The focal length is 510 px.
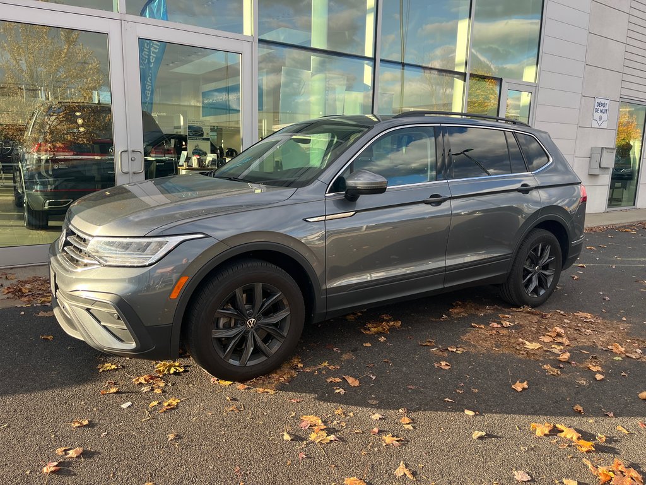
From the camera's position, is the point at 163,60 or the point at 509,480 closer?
the point at 509,480

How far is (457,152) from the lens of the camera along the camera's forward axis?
4.40 metres

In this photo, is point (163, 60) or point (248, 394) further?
point (163, 60)

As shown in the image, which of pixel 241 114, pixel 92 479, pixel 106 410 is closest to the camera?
pixel 92 479

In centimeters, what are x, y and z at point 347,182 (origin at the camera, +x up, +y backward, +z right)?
(41, -349, 17)

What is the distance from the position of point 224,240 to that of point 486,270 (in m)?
2.58

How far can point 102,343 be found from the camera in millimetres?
3041

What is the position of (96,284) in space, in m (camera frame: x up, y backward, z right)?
(-0.24, -2.94, -1.32)

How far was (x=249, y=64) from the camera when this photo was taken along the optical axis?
301 inches

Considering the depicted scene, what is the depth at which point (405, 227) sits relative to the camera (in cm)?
391

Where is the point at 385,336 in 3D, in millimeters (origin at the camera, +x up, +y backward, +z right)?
(-796, -4301, 528)

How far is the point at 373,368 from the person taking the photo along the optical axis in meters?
3.70

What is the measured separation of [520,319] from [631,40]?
12.4m

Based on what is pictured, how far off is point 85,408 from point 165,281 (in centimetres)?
94

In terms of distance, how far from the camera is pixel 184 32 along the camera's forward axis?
276 inches

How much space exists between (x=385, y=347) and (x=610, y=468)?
1772 millimetres

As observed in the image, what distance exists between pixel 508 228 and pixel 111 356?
11.6 ft

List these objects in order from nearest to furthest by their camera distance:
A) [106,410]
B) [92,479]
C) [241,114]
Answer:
[92,479], [106,410], [241,114]

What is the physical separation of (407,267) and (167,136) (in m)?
4.66

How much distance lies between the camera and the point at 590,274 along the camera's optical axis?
6793 millimetres

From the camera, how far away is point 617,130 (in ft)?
45.7

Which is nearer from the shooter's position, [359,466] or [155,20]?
[359,466]

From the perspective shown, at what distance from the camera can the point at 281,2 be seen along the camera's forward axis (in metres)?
8.30
